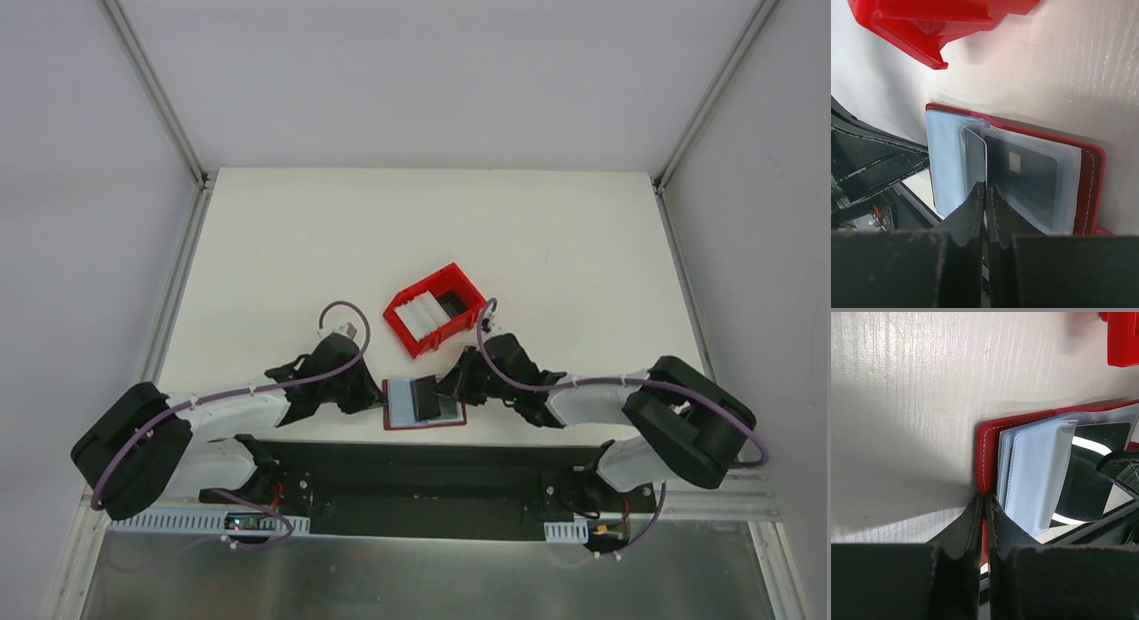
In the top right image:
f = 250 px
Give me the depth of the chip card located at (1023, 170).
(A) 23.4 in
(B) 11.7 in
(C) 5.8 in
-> (C)
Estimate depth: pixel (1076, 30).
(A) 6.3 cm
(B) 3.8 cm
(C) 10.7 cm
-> (C)
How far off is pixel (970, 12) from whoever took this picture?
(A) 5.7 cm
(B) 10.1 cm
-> (B)
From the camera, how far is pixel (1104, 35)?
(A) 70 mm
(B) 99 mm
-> (B)
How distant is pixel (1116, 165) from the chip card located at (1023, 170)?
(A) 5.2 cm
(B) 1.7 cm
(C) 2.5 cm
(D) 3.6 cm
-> (A)
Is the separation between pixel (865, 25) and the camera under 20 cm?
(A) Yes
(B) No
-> (A)
